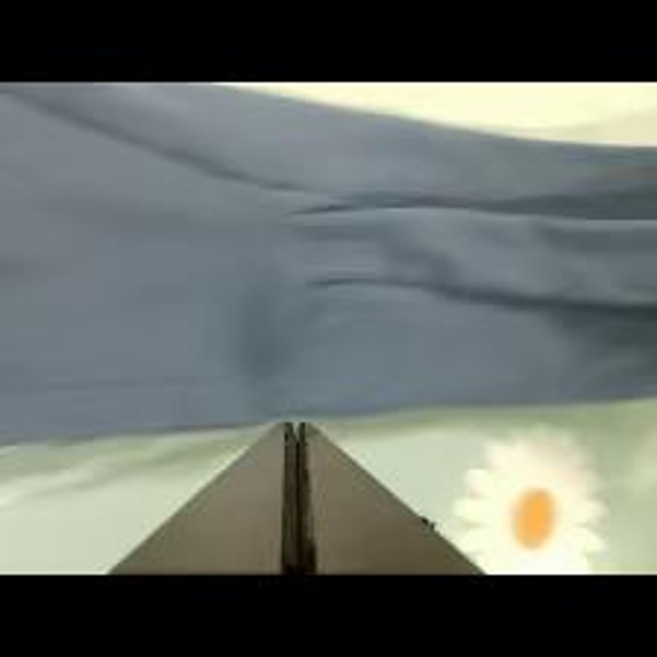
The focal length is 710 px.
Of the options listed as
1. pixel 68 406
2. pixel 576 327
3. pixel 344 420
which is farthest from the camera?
pixel 576 327

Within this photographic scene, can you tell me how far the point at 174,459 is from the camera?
0.35 m

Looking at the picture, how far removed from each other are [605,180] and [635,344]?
0.389ft

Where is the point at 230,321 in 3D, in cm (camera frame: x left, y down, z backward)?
(3.9, -1.0, -36.3)

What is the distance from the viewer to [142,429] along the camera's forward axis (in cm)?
34.0

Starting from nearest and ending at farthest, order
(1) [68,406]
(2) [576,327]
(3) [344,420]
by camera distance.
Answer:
(1) [68,406]
(3) [344,420]
(2) [576,327]

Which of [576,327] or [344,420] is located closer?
[344,420]

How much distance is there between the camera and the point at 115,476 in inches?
13.09

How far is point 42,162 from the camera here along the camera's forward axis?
32.3 centimetres

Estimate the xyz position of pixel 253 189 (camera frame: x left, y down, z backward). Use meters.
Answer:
(0.028, -0.080, -0.372)

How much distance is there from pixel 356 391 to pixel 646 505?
253 mm

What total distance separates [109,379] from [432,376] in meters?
0.19

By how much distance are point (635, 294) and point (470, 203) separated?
15.7 centimetres

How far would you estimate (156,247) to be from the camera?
347mm

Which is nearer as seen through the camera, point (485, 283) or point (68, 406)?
point (68, 406)

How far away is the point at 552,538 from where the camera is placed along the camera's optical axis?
45.8 cm

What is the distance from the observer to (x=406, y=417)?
0.41 m

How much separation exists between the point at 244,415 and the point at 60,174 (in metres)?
0.15

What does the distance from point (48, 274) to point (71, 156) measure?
57 millimetres

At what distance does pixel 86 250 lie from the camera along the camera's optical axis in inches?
13.03

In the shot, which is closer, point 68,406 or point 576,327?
point 68,406

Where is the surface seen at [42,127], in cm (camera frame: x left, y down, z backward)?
(12.1, -9.8, -32.4)

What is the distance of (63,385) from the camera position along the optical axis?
0.32 meters
